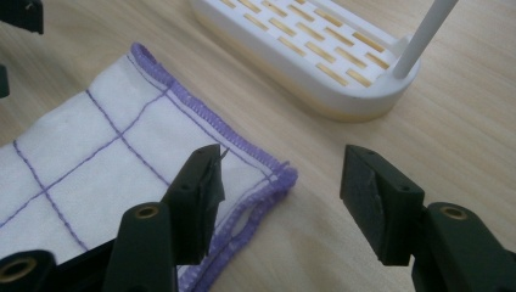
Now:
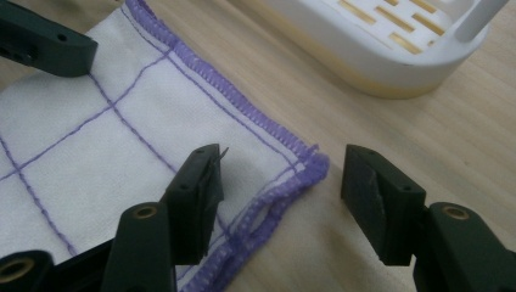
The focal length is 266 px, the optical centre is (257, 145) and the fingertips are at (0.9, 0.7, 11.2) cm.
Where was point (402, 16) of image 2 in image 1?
[356, 55]
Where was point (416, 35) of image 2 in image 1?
[368, 71]
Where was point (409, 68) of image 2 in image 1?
[358, 100]
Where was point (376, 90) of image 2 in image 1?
[337, 116]
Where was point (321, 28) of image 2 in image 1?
[290, 69]
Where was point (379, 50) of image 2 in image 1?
[333, 86]
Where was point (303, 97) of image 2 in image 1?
[278, 124]
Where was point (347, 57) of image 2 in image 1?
[311, 91]
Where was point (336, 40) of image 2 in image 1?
[302, 78]
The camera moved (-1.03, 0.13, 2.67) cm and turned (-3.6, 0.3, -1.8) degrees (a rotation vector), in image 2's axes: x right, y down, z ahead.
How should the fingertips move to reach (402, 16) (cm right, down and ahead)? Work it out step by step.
In image 1: (356, 55)
Lens distortion: small
Corrected for the turn = (356, 55) rotated by (3.6, -0.3, 1.8) degrees = (360, 39)
Parallax in x = 360 - 402 = -42 px
Pixels from centre = 360 - 257 = 103 px
Depth = (focal length * move right - pixels from centre * move ahead) / parallax = (266 * (-1.03) - 103 * 2.67) / (-42) = (-273.98 - 275.01) / (-42) = -548.99 / (-42) = 13.1 cm
Right of the camera: about 7.2 cm
Down from the camera: about -6.5 cm
From the fingertips = (right, down, depth) - fingertips = (7.2, -6.5, 13.1) - (0.9, 0.7, 11.2) = (6.3, -7.2, 1.9) cm
Is that point where the fingertips would close? no
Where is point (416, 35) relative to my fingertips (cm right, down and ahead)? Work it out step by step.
In image 1: (368, 71)
Lens distortion: small
Corrected for the turn = (368, 71) rotated by (3.6, -0.3, 1.8) degrees = (371, 56)
Parallax in x = 371 - 416 = -45 px
Pixels from centre = 371 - 257 = 114 px
Depth = (focal length * move right - pixels from centre * move ahead) / parallax = (266 * (-1.03) - 114 * 2.67) / (-45) = (-273.98 - 304.38) / (-45) = -578.36 / (-45) = 12.9 cm
Right of the camera: about 7.9 cm
Down from the camera: about -5.4 cm
From the fingertips = (right, down, depth) - fingertips = (7.9, -5.4, 12.9) - (0.9, 0.7, 11.2) = (7.0, -6.1, 1.7) cm
Is that point where the fingertips would close? no
